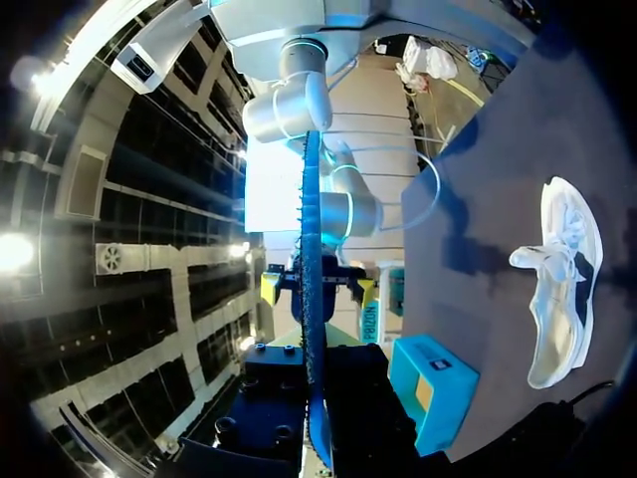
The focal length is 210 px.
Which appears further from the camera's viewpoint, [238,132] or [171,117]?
[238,132]

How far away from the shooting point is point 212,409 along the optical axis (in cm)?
426.6

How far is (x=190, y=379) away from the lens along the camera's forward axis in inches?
151.45

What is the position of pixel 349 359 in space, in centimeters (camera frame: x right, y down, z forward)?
(1.3, 4.5, 7.3)

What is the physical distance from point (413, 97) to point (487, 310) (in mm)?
2815

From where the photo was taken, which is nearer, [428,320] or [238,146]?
[428,320]

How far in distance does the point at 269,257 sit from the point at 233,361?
5503 mm

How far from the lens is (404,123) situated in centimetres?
212.9

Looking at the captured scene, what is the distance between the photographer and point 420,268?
0.802m

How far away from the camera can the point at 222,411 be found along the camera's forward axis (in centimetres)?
466.5

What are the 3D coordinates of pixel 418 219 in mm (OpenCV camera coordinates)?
(432, -103, 816)

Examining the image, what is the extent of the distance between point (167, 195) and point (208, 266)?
2208 millimetres

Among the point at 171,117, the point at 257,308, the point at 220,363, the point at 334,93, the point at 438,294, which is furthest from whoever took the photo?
the point at 257,308

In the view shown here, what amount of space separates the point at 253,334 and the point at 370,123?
7401 mm

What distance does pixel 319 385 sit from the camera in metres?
0.068

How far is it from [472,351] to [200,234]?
564.9 cm

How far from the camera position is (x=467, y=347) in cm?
41.1

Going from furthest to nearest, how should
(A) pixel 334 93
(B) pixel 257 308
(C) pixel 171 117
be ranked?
(B) pixel 257 308
(C) pixel 171 117
(A) pixel 334 93

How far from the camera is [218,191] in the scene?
539.8 cm

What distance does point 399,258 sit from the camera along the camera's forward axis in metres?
2.278

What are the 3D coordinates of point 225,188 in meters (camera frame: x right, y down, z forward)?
(-2.695, -1.632, 5.675)

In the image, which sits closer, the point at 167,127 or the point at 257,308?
the point at 167,127

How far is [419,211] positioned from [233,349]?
6937 mm
